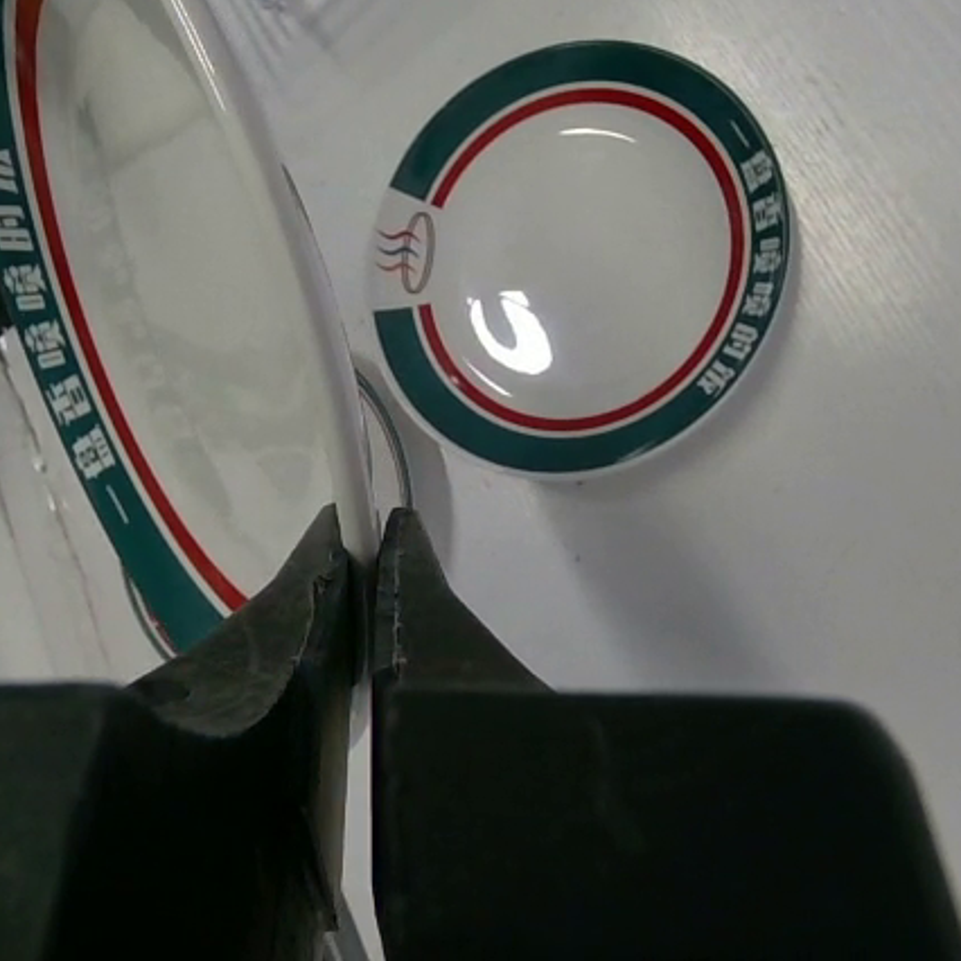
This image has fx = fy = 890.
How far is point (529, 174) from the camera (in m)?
0.433
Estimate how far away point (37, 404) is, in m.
0.590
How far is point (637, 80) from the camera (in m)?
0.394
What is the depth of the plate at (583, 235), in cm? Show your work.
Physical size: about 19.6 cm
Edge pixels: (496, 464), (661, 52)
Size in the image = sqrt((661 - 496)^2 + (464 - 52)^2) = 444 px
Depth = focal length * physical size / size in the image = 890 * 19.6 / 444 = 39.3 cm
